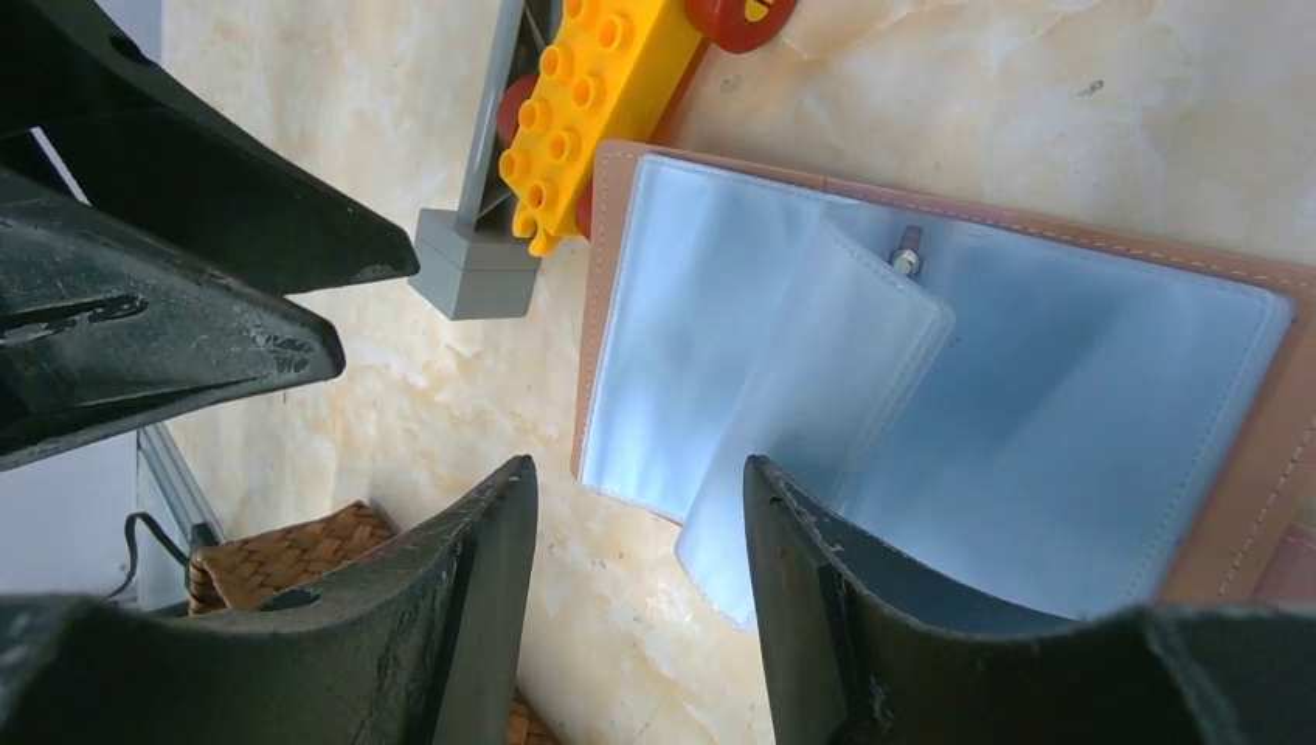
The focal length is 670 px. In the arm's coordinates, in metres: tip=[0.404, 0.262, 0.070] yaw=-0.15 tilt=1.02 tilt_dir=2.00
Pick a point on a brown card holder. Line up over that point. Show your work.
Brown card holder: pixel (1264, 481)
Going straight down, the gripper lands at: (715, 452)
Offset right in the picture ≈ 0.104 m
Offset up in the picture ≈ 0.006 m (as if seen from straight overhead; perspective puts the point's pixel below the landing spot)
Picture right, in the arm's axes = (cos(yaw), sin(yaw)) = (cos(-0.15), sin(-0.15)) = (0.989, -0.149)
Picture up, in the arm's axes = (-sin(yaw), cos(yaw)) = (0.149, 0.989)
Move = offset right * picture right + offset up * picture up = 0.104 * (0.989, -0.149) + 0.006 * (0.149, 0.989) = (0.104, -0.010) m
New position = tip + move = (0.404, 0.262) + (0.104, -0.010) = (0.508, 0.252) m
Length of the move = sqrt(0.104^2 + (-0.010)^2) = 0.104 m
Lined up before the move (within 0.02 m)? 0.104 >= 0.02, so no
